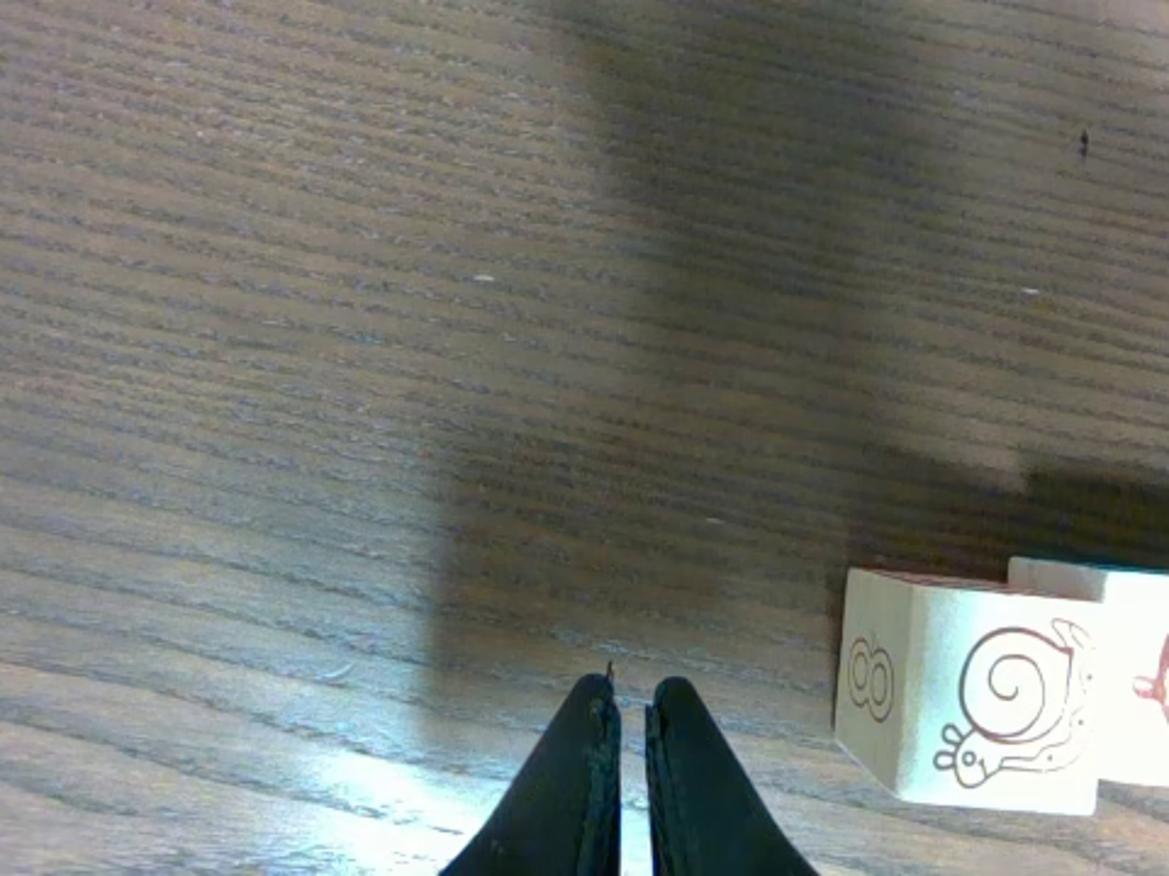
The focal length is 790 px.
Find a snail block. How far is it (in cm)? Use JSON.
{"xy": [965, 709], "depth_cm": 11.2}
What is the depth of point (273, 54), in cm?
13.7
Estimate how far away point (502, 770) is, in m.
0.133
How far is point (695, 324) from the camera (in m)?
0.142
